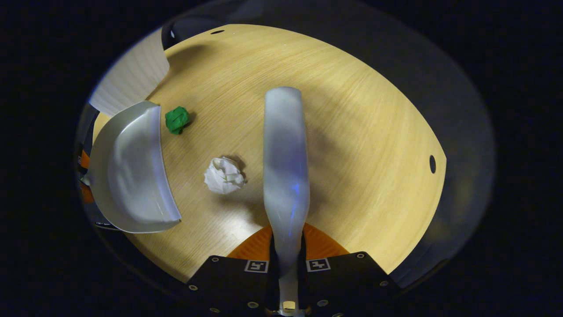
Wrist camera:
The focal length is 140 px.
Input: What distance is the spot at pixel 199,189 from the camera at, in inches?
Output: ~5.6 inches
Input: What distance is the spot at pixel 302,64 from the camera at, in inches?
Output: ~6.9 inches
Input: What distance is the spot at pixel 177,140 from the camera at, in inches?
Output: ~5.7 inches
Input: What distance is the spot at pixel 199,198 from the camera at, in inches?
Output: ~5.5 inches
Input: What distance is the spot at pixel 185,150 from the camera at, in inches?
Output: ~5.7 inches
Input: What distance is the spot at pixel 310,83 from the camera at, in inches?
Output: ~6.6 inches
